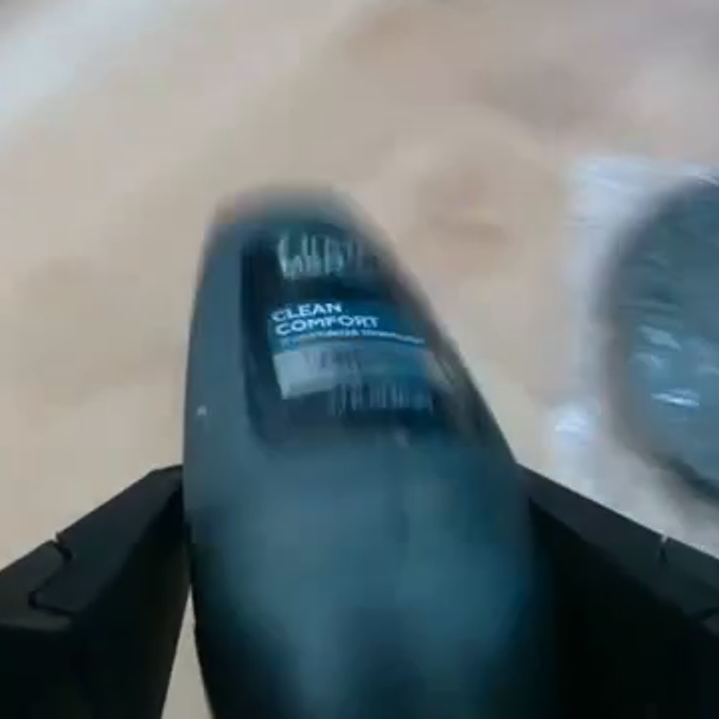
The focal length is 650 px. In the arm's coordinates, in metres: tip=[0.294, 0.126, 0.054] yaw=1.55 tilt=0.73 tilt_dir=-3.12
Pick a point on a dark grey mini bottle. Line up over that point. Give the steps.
Dark grey mini bottle: at (372, 602)
Spot straight below the gripper: (333, 479)
Offset right in the picture ≈ 0.001 m
Offset up in the picture ≈ -0.020 m
Picture right, in the arm's axes = (cos(yaw), sin(yaw)) = (cos(1.55), sin(1.55)) = (0.021, 1.000)
Picture up, in the arm's axes = (-sin(yaw), cos(yaw)) = (-1.000, 0.021)
Move = offset right · picture right + offset up · picture up = 0.001 · (0.021, 1.000) + (-0.020) · (-1.000, 0.021) = (0.020, 0.001) m
Goal = tip + move = (0.294, 0.126) + (0.020, 0.001) = (0.314, 0.127) m
Distance to move = √(0.020² + 0.001²) = 0.02002 m
Lined up before the move (within 0.02 m)? 0.02002 ≥ 0.02, so no
